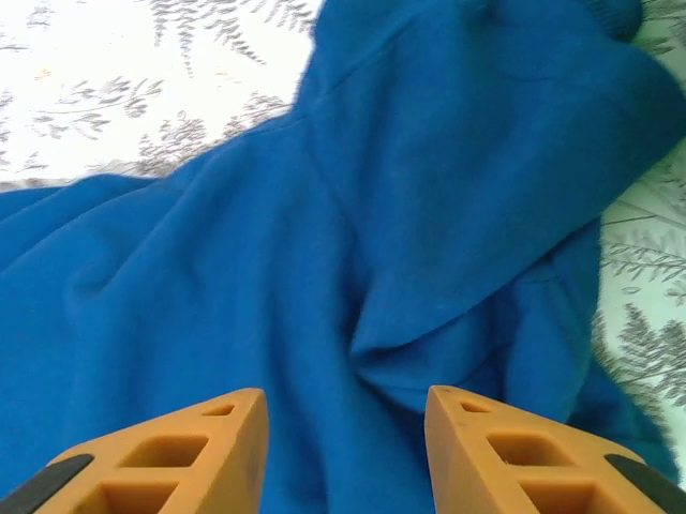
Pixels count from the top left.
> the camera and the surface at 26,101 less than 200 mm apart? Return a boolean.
False
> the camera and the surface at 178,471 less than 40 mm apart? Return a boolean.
False
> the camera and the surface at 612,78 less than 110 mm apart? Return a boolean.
False
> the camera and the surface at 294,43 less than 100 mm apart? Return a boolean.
False
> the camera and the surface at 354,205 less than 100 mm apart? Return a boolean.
False
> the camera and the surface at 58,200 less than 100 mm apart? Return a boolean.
False
